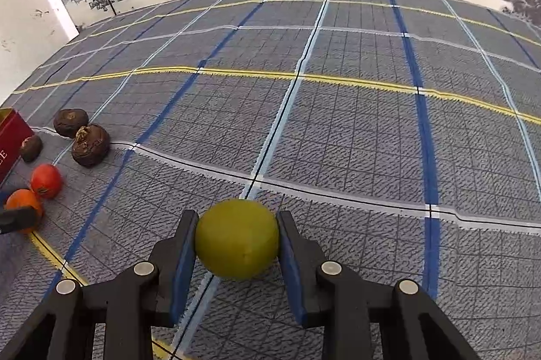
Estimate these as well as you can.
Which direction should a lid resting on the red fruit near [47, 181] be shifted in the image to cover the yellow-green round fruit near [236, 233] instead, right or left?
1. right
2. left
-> 1
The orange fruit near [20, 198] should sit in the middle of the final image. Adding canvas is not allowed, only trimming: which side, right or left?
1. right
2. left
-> 1
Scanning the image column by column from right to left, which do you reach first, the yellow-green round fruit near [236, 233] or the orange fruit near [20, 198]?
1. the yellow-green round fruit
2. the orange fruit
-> 1
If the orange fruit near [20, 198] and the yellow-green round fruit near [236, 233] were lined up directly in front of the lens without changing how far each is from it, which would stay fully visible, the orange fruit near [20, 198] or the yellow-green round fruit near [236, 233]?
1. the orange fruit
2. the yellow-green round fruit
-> 2
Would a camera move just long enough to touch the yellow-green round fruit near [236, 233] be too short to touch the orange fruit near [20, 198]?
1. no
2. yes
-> 2
